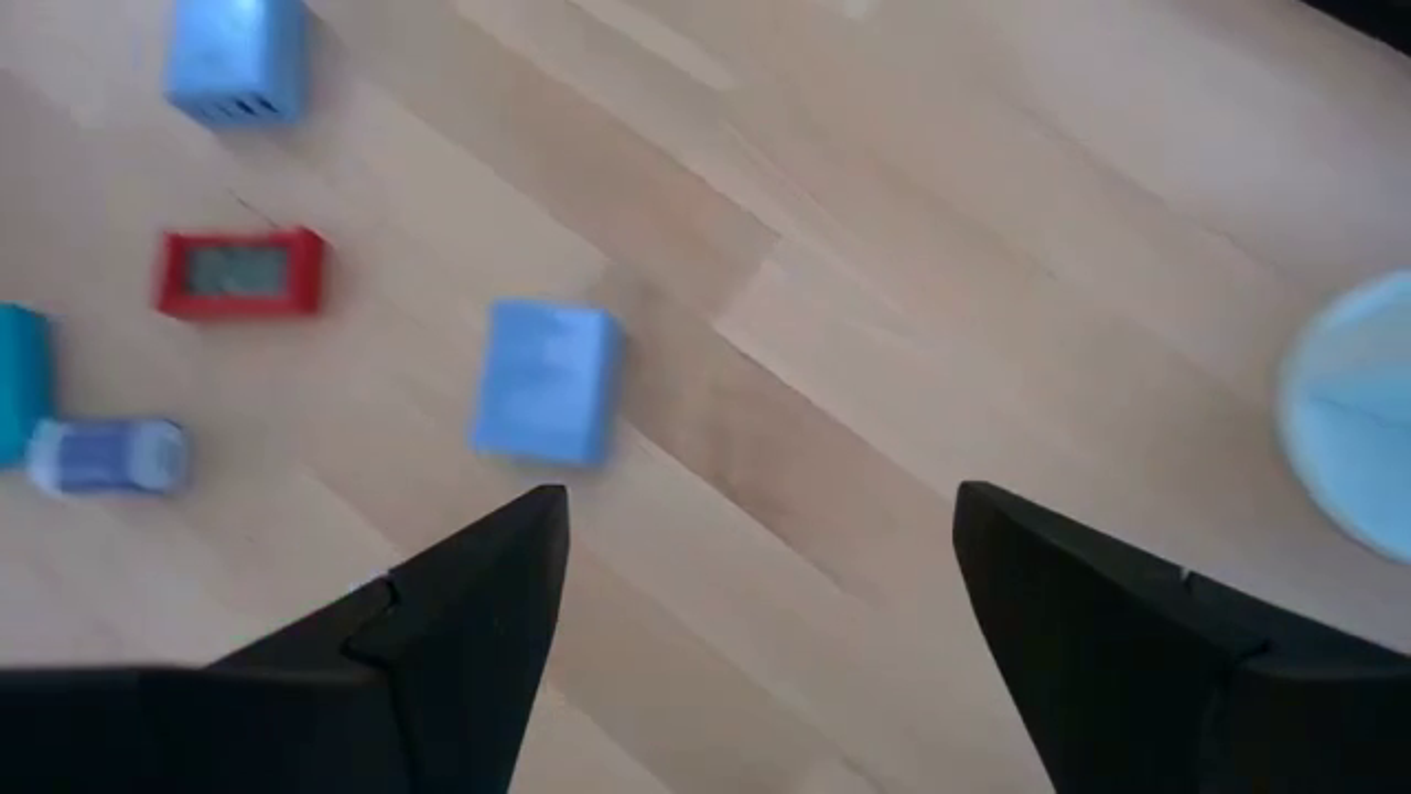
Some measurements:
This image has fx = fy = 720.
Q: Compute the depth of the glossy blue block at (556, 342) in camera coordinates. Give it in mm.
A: 257 millimeters, roughly.
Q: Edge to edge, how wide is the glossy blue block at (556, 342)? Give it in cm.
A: About 4.7 centimeters across.
